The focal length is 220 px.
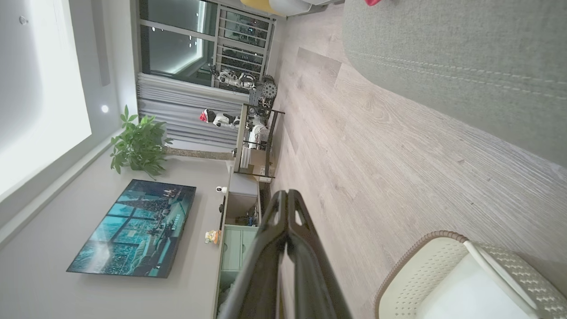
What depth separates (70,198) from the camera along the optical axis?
2.442 metres

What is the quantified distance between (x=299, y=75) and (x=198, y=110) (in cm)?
221.8

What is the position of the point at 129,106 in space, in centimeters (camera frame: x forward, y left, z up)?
(366.4, 252.0, 87.3)

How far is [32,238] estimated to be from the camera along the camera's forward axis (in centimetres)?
197.1

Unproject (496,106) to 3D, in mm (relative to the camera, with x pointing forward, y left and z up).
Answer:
(210, -206, 51)

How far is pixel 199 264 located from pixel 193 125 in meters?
2.461

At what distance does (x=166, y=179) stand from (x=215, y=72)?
5.257 feet

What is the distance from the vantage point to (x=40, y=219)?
7.058ft

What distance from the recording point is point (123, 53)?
10.920 ft

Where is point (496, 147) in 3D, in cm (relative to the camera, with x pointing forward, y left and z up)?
(42.7, -41.8, 2.4)

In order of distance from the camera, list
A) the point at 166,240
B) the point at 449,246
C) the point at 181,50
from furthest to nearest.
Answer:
1. the point at 181,50
2. the point at 166,240
3. the point at 449,246

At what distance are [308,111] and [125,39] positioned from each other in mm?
3274

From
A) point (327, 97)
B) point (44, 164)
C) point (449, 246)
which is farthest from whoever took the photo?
point (44, 164)

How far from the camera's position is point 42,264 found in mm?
1765

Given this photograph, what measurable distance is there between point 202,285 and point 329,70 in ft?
6.134

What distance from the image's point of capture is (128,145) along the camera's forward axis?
9.819ft

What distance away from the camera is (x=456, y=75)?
9.34 inches

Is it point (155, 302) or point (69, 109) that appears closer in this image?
point (155, 302)

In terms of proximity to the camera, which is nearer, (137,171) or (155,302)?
(155,302)

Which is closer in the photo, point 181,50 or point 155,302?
point 155,302

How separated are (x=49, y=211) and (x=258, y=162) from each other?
7.301ft

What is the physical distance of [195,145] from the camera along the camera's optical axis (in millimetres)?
3761

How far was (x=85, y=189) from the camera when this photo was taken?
2.591 metres
